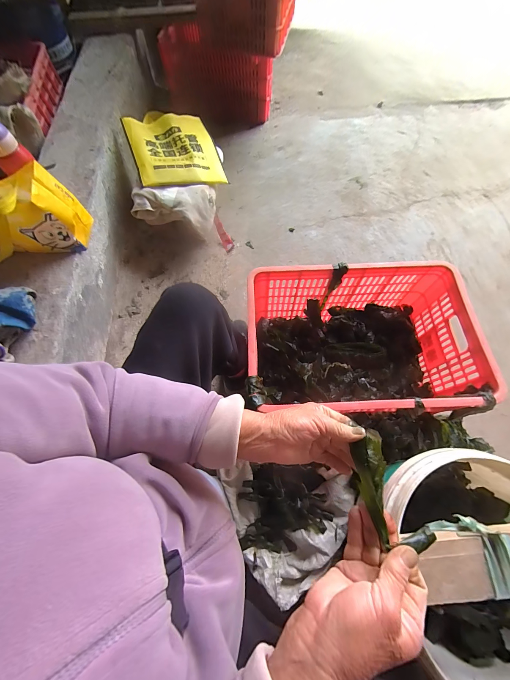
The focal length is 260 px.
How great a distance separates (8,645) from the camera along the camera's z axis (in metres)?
0.11

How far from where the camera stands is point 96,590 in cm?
14.7

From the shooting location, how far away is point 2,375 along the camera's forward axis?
0.21m

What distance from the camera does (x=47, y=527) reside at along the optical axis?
15.1 cm

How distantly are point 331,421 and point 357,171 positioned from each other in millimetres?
1343

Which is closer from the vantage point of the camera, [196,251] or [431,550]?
[431,550]

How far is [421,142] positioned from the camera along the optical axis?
4.230 feet

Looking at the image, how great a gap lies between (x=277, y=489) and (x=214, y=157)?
1.13 metres

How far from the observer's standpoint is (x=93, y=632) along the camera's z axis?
0.442 feet

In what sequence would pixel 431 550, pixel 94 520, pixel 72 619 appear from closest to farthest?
pixel 72 619 < pixel 94 520 < pixel 431 550

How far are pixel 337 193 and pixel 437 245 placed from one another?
1.557ft

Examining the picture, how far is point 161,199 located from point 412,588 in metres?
1.05

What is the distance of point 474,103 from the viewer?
4.743 feet

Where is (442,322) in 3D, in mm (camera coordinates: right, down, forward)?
(491, -47, 672)

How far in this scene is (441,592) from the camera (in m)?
0.31

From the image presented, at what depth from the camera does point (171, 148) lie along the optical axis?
0.95 m

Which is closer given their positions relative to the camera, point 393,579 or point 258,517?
point 393,579

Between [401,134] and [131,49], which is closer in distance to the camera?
[131,49]

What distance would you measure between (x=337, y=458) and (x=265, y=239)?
0.92 metres

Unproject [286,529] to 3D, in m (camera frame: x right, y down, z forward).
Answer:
(0.074, 0.436, 0.594)

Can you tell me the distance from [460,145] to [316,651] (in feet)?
6.08

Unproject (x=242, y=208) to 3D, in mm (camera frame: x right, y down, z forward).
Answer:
(-57, -589, 1152)

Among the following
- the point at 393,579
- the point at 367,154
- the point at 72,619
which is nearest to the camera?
the point at 72,619
